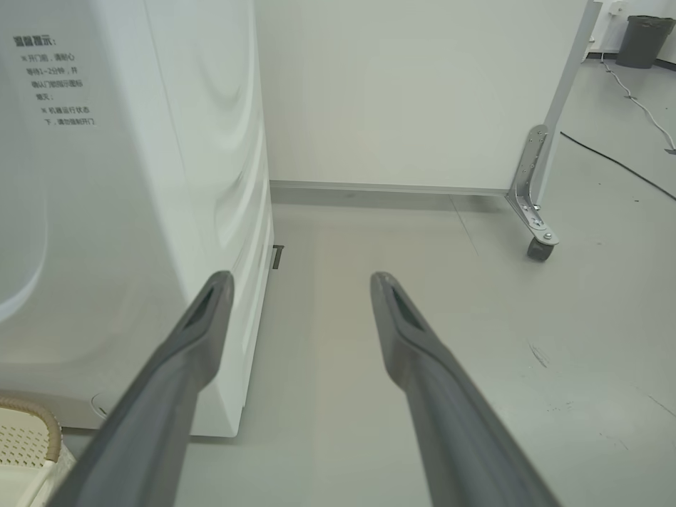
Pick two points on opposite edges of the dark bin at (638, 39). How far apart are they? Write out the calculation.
Actual span ≈ 24.1 cm
Edges: (624, 35), (661, 46)
Apparent span = sqrt((661 - 624)^2 + (46 - 35)^2) = 39 px
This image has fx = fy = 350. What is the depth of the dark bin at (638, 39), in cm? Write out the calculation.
Distance from the camera = focal length * actual span / apparent span = 350 * 24.1 / 39 = 216.3 cm
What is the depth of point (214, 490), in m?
0.423
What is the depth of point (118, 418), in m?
0.064
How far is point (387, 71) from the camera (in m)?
0.669
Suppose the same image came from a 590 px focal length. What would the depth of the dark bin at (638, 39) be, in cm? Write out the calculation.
Distance from the camera = focal length * actual span / apparent span = 590 * 24.1 / 39 = 364.6 cm
